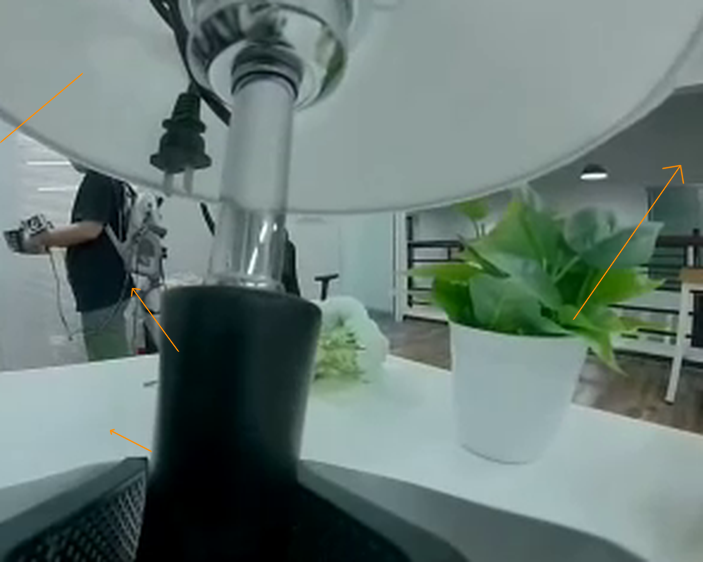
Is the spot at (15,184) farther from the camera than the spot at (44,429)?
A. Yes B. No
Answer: A
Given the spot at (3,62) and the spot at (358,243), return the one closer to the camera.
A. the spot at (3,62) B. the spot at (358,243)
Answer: A
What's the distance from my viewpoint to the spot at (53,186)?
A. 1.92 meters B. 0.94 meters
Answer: A
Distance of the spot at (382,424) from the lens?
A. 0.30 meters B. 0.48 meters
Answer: A
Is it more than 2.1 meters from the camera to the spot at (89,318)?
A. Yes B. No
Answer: B
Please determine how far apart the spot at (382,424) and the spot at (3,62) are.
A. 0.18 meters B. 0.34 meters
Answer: B
